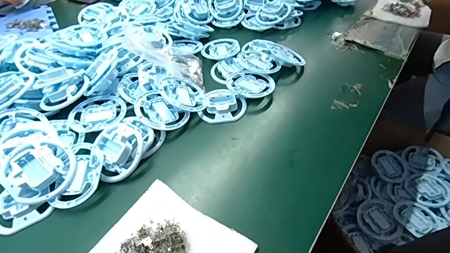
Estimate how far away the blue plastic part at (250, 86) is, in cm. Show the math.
Edge pixels: (226, 79), (273, 90)
True size ≈ 10.8 cm
Size in the image = sqrt((273 - 226)^2 + (90 - 79)^2) = 48 px
Focal length ≈ 240 px
Depth = focal length * true size / size in the image = 240 * 10.8 / 48 = 54.0 cm
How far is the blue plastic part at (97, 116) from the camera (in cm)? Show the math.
Edge pixels: (70, 127), (122, 99)
True size ≈ 11.8 cm
Size in the image = sqrt((122 - 70)^2 + (127 - 99)^2) = 59 px
Depth = focal length * true size / size in the image = 240 * 11.8 / 59 = 48.0 cm
